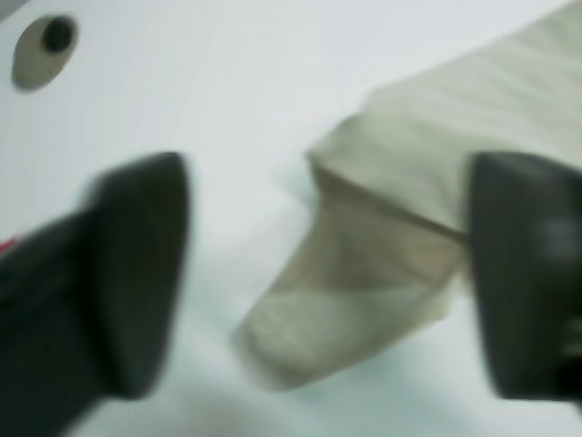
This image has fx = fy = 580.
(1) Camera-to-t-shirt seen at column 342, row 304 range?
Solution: The t-shirt seen at column 342, row 304 appears at a camera distance of 231 mm.
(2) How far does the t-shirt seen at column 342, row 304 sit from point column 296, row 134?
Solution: Point column 296, row 134 and the t-shirt seen at column 342, row 304 sit about 92 mm from each other.
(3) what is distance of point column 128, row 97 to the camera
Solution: Along the camera's viewing axis, point column 128, row 97 is 365 mm out.
